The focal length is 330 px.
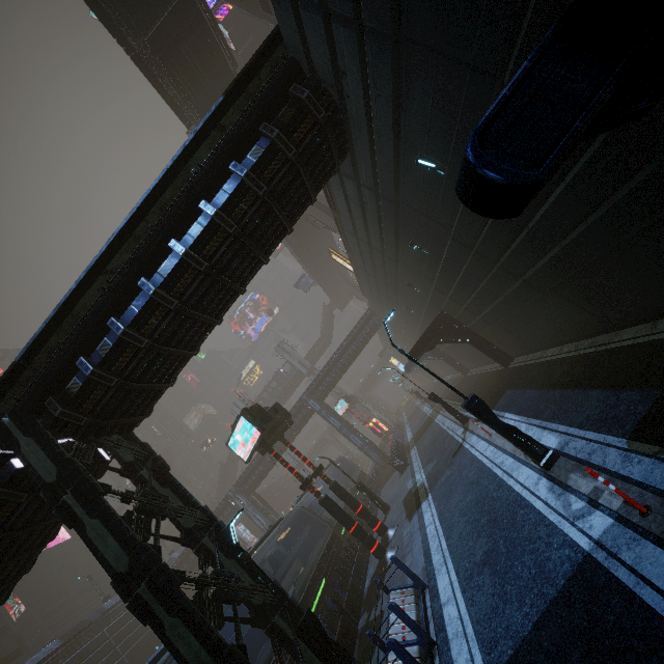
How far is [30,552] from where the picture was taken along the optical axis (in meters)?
10.5

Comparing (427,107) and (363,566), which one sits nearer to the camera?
(427,107)

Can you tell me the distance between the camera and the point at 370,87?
320 inches

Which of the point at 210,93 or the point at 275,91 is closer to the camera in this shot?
the point at 275,91

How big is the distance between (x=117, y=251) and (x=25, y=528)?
335 inches

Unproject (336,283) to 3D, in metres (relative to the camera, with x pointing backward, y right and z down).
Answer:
(-58.22, 0.82, -8.46)

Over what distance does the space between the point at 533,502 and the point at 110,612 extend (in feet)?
140

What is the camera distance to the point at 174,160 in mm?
8531

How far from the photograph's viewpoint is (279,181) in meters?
9.53

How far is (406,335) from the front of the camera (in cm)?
3975

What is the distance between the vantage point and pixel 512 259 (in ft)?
34.6

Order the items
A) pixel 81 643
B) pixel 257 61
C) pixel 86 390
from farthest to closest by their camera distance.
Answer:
pixel 81 643
pixel 86 390
pixel 257 61

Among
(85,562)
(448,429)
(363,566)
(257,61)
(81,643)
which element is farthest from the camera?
(85,562)

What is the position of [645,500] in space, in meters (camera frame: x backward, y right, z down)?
(-5.36, 5.06, 2.72)

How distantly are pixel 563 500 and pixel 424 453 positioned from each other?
56.0ft

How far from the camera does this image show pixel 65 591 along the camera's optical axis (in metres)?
41.1

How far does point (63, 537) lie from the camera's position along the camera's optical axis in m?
47.9

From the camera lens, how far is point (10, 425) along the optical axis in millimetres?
9109

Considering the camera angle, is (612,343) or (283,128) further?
(612,343)

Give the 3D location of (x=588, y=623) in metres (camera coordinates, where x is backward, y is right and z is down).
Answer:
(-4.86, 3.76, 4.26)

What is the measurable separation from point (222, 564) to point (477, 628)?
7016mm

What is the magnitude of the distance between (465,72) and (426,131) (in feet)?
6.72

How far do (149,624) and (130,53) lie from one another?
2612 centimetres
